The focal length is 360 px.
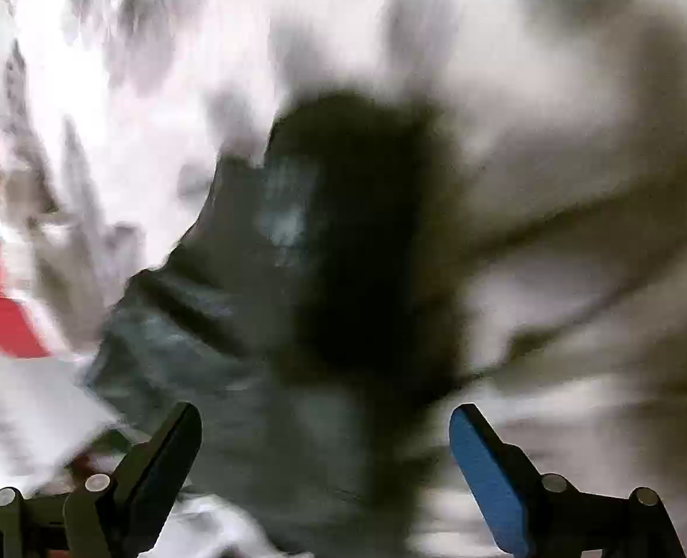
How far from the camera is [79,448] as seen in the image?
4.434 ft

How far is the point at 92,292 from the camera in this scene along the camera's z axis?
0.471 meters

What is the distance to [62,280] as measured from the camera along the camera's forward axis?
43.9 centimetres

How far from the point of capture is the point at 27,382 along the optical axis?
1.379m

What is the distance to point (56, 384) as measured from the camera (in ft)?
4.820
